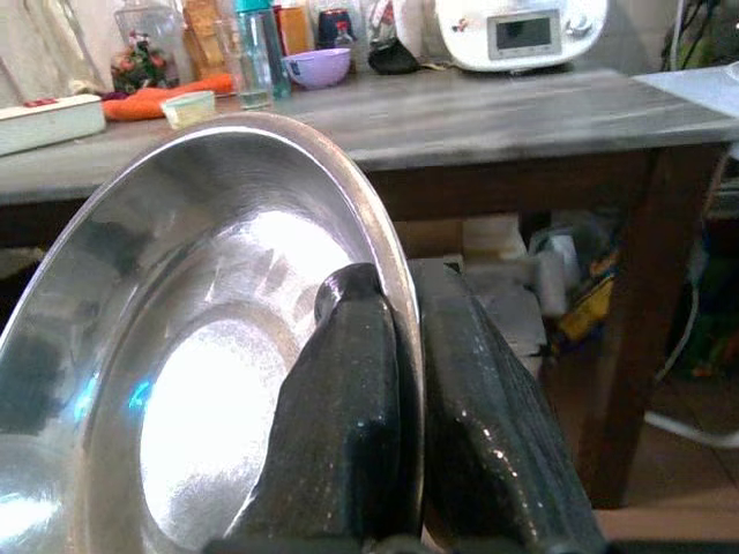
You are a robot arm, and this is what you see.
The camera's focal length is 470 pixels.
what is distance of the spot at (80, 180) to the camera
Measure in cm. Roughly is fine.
~57 cm
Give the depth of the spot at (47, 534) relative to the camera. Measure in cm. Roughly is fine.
~15 cm
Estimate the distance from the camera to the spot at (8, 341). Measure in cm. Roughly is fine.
~16 cm
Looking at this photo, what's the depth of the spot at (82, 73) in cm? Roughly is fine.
~118 cm
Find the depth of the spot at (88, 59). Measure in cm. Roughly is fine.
~117 cm
